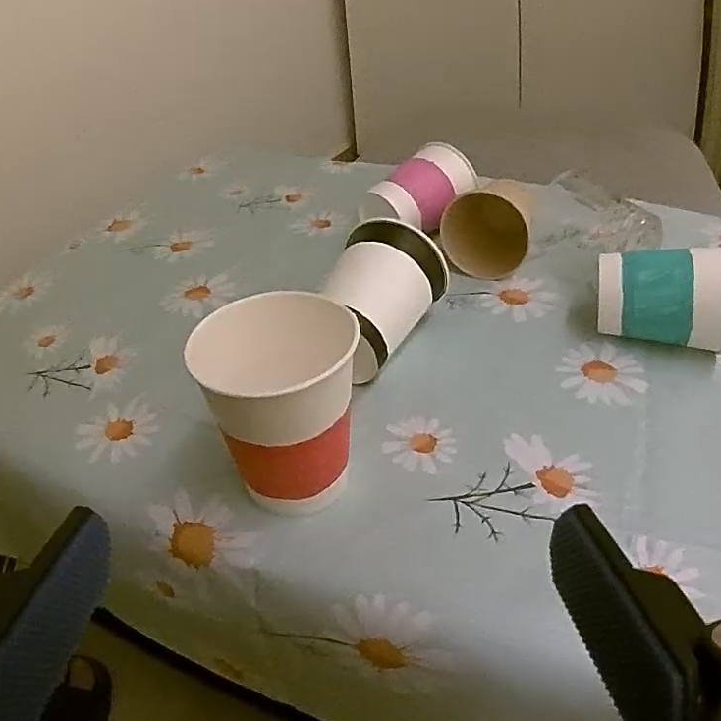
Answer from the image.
Prompt: To get to the brown cup at (482,223) in this view, which way must the red-banded paper cup at (270,360) slide, left or right?
Response: Right

Prompt: Regarding the picture, is the red-banded paper cup at (270,360) down or up from the brown cup at (482,223)?
Response: Down

Prompt: Direction check: does moving the teal-banded cup at (652,294) to the red-banded paper cup at (270,360) mean going left or right in the image?
Response: Left

Prompt: To bring the teal-banded cup at (652,294) to the daisy-print cloth at (407,618), should the robot move it toward the left or the right side of the image?
Response: Left

Prompt: Look at the daisy-print cloth at (407,618). Is the brown cup at (482,223) farther from the camera than that, or closer?
Response: Farther

